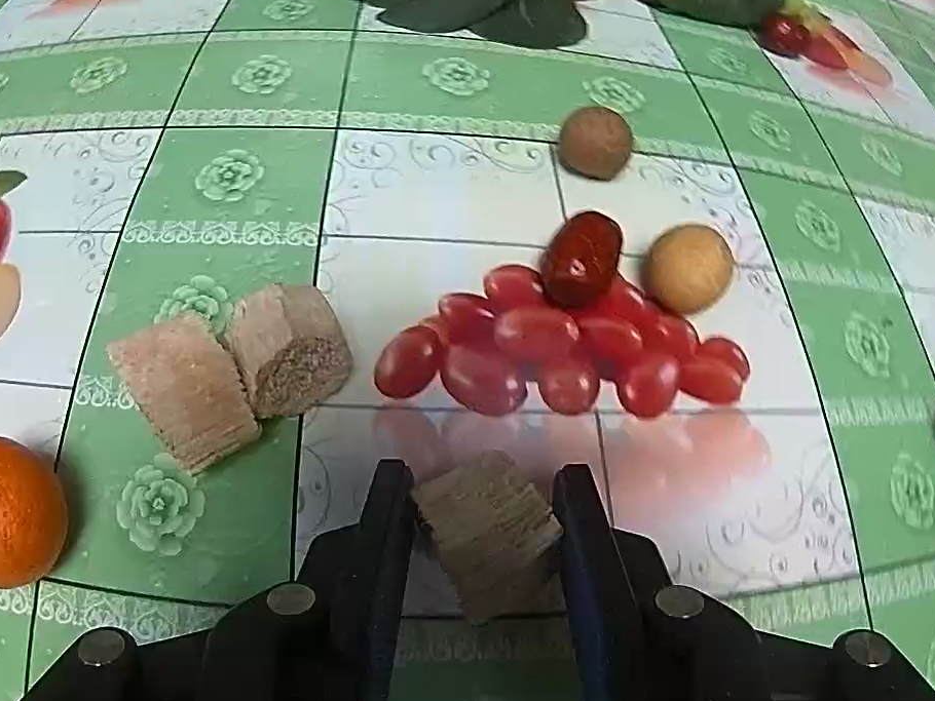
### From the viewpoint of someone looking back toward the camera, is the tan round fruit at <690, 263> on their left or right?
Left.

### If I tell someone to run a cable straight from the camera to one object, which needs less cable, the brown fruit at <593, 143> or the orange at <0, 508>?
The orange.

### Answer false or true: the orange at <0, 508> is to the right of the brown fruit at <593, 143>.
False.

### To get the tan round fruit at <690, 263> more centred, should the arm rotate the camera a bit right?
Yes.

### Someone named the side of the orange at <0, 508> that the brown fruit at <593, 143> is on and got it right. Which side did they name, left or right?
Right.

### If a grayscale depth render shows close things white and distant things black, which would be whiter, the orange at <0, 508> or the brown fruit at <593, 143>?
The orange.

